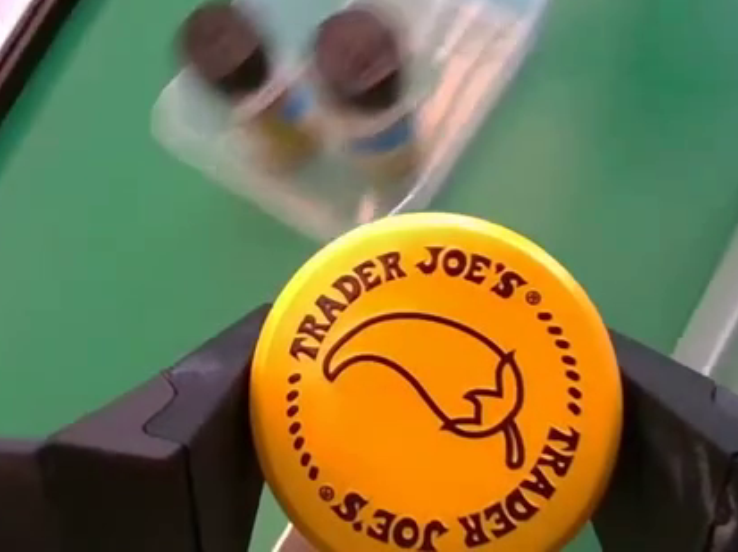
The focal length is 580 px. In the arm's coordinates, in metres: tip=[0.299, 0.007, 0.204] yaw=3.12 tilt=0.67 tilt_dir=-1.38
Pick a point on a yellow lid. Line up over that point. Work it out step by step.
Yellow lid: at (438, 401)
Spot straight below the gripper: (403, 337)
Offset right in the image ≈ 0.006 m
Offset up in the image ≈ -0.013 m
Image right, in the arm's axes = (cos(yaw), sin(yaw)) = (cos(3.12), sin(3.12)) = (-1.000, 0.022)
Image up, in the arm's axes = (-sin(yaw), cos(yaw)) = (-0.022, -1.000)
Move = offset right * image right + offset up * image up = 0.006 * (-1.000, 0.022) + (-0.013) * (-0.022, -1.000) = (-0.006, 0.013) m
New position = tip + move = (0.299, 0.007) + (-0.006, 0.013) = (0.293, 0.020) m
Length of the move = sqrt((-0.006)^2 + 0.013^2) = 0.014 m
Lined up before moving (within 0.02 m)? 0.014 < 0.02, so yes
